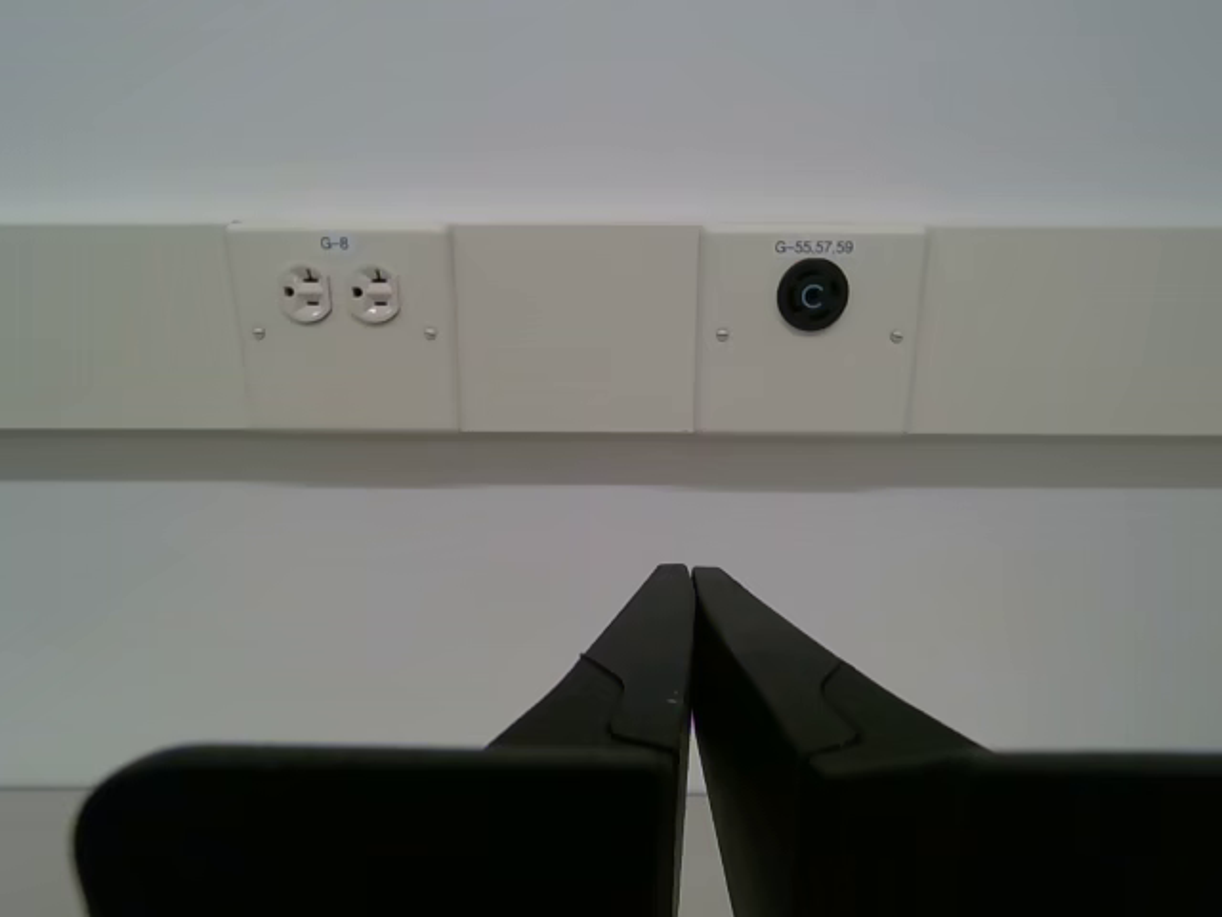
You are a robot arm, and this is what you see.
breadth of the outlet at (302, 285) (inches):
1
sensor-to-round socket at (812, 291) distance (inches):
17
3D dist the round socket at (812, 291) to the outlet at (302, 285) (inches):
12
